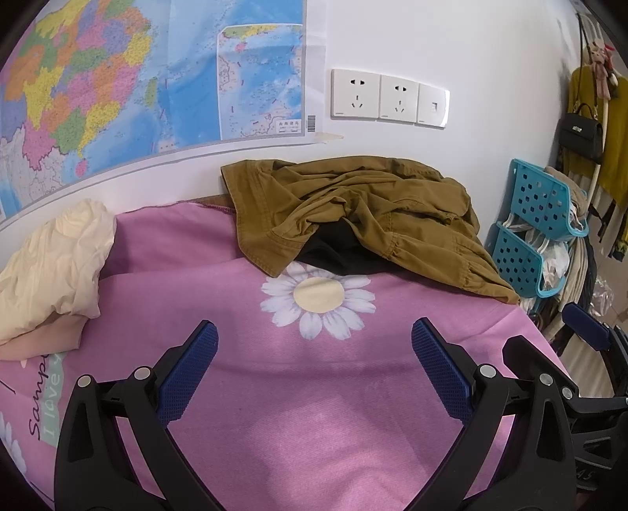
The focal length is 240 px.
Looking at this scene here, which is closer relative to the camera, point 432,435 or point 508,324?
point 432,435

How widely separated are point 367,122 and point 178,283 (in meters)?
0.41

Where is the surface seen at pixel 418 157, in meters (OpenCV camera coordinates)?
(0.223, -0.209, 0.461)

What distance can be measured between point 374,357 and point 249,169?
301mm

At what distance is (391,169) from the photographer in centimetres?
37.1

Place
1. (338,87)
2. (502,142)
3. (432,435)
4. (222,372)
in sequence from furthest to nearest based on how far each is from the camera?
(502,142) → (338,87) → (222,372) → (432,435)

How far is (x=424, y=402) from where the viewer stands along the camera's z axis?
18.1 centimetres

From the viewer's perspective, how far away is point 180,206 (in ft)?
1.22

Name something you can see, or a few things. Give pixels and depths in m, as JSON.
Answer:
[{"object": "printed daisy", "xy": [318, 299], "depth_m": 0.286}, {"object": "pink sheet", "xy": [314, 413], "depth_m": 0.179}, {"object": "black garment", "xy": [338, 252], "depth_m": 0.310}, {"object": "olive-brown garment", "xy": [353, 212], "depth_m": 0.321}]

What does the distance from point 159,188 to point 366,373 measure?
0.42m

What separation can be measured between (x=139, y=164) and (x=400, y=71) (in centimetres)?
50.1

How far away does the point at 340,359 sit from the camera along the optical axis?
224mm

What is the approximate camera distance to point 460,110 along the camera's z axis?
0.41 m

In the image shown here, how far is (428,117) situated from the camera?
408 mm

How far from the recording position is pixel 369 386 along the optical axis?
200 millimetres

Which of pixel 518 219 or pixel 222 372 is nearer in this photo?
pixel 222 372

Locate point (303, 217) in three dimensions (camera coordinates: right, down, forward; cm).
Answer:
(-1.4, -4.6, 30.6)

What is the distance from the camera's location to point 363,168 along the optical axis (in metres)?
0.36
